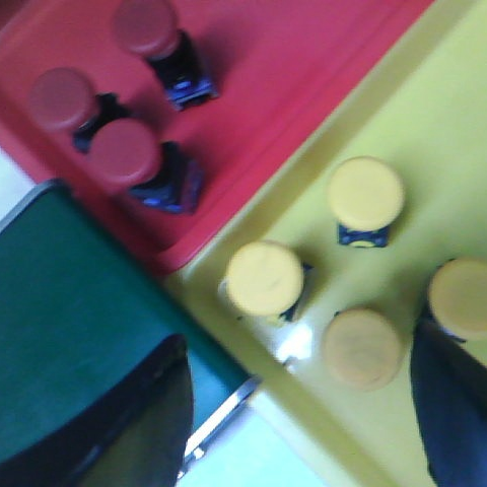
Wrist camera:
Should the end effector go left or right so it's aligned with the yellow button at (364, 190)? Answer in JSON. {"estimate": "right"}
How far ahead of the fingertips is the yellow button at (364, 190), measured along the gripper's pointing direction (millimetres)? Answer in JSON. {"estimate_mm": 140}
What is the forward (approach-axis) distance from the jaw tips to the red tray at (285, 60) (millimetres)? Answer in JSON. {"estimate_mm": 267}
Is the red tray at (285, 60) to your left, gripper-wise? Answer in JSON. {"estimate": true}
